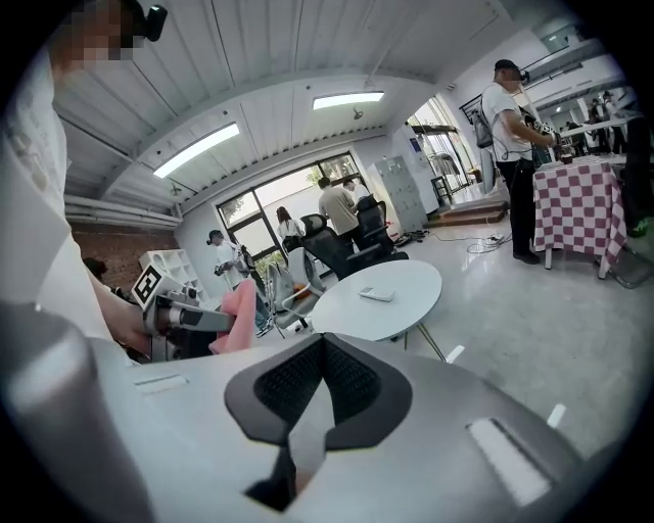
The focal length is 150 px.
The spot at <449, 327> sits 37 in from the camera.
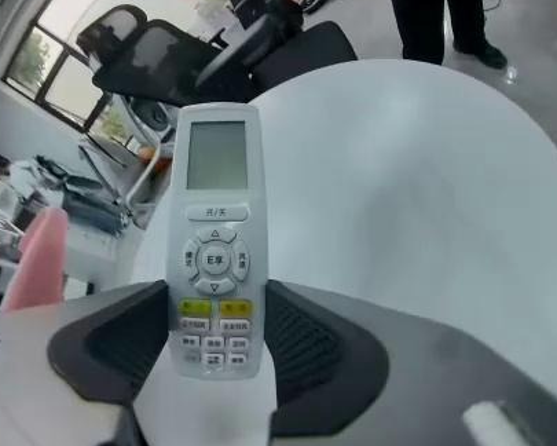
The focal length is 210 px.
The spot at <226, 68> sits 14 in from the camera.
